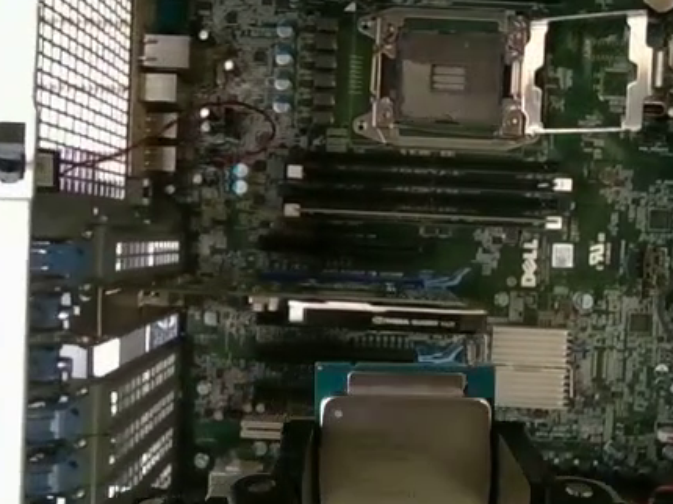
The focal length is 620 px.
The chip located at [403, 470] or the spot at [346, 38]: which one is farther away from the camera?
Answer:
The spot at [346, 38]
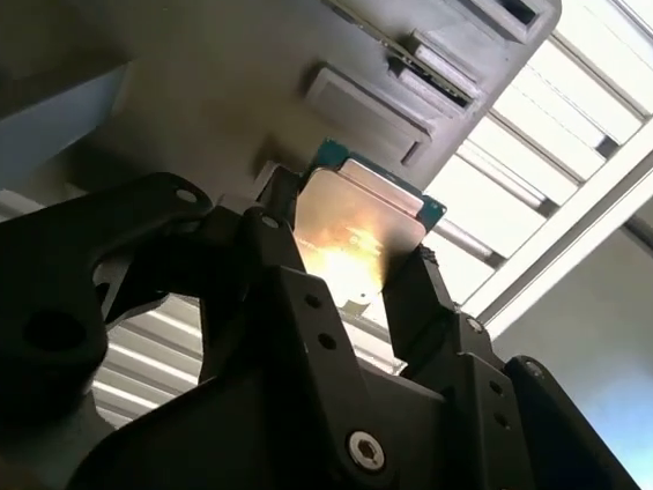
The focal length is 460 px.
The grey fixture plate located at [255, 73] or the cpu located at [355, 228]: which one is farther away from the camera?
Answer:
The grey fixture plate
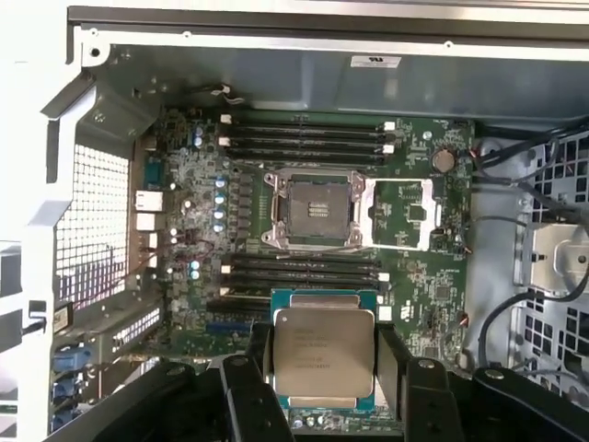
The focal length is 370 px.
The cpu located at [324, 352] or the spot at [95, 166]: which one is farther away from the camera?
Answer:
The spot at [95, 166]
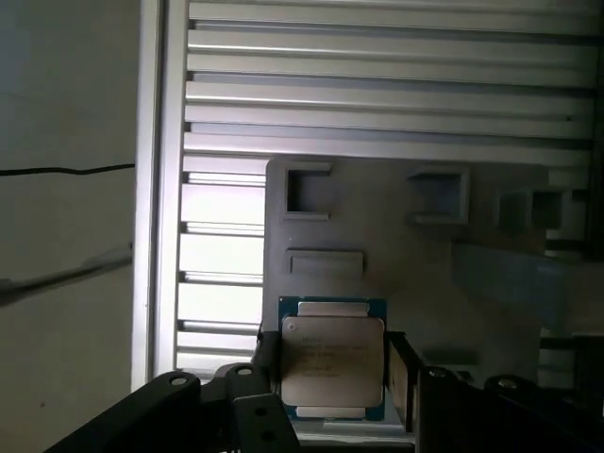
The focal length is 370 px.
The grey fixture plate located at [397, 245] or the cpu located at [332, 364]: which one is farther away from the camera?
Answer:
The grey fixture plate
